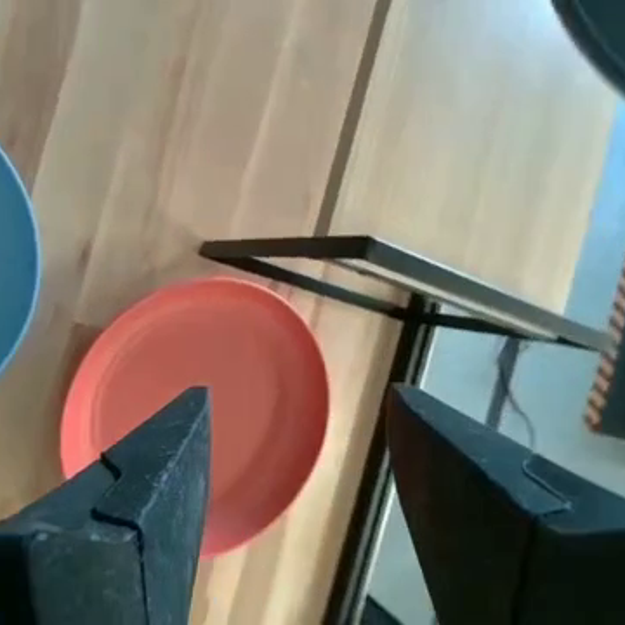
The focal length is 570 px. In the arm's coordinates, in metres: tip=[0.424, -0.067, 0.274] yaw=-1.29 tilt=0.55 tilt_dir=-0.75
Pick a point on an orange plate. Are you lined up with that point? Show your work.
Orange plate: at (252, 382)
Where the gripper would land: (62, 307)
Gap right in the image ≈ 0.134 m
Gap up in the image ≈ -0.061 m
Image right, in the arm's axes = (cos(yaw), sin(yaw)) = (cos(-1.29), sin(-1.29)) = (0.277, -0.961)
Image up, in the arm's axes = (-sin(yaw), cos(yaw)) = (0.961, 0.277)
Move = gap right × image right + gap up × image up = 0.134 × (0.277, -0.961) + (-0.061) × (0.961, 0.277) = (-0.022, -0.146) m
Target = tip + move = (0.424, -0.067) + (-0.022, -0.146) = (0.402, -0.213) m
Distance to move = √((-0.022)² + (-0.146)²) = 0.148 m
Lined up (within 0.02 m)? 0.148 ≥ 0.02, so no
